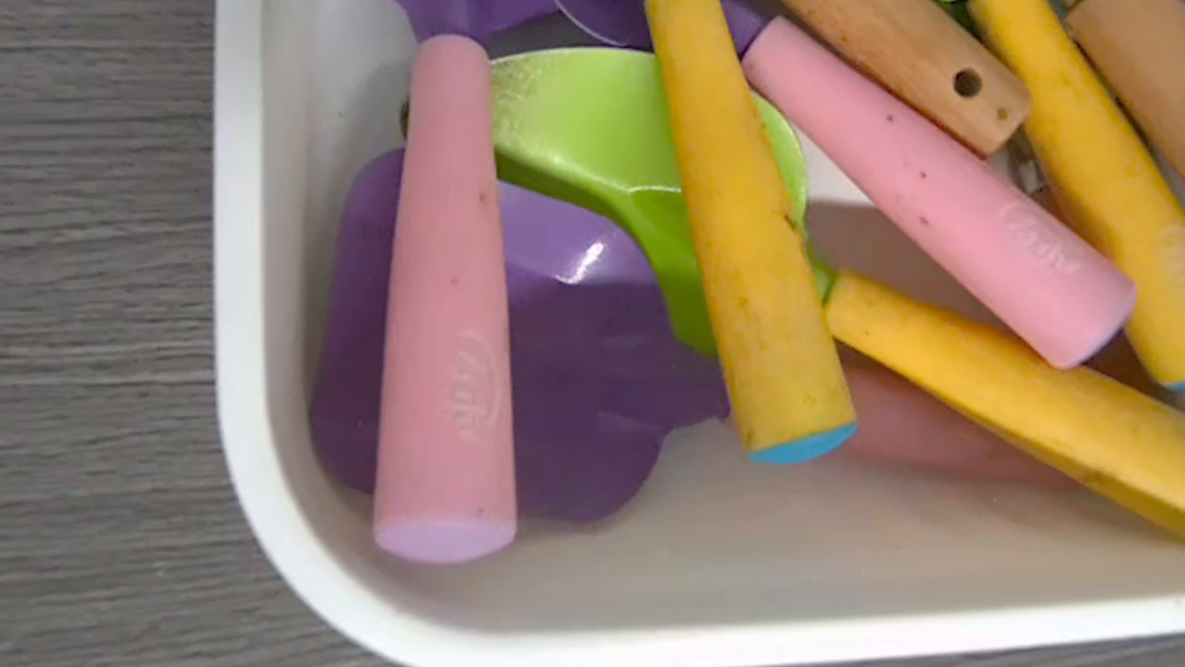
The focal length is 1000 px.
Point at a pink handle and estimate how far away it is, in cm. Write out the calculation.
Location: (1046, 284)
Edge pixels: (762, 33), (1109, 338)
Apparent span = √((1109 − 762)² + (338 − 33)²) = 462 px
Physical span ≈ 9.6 cm
Distance from the camera = focal length × physical span ÷ apparent span = 1000 × 9.6 ÷ 462 = 20.8 cm
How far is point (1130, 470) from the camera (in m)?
0.224
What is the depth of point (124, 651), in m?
0.225
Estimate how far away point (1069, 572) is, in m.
0.221
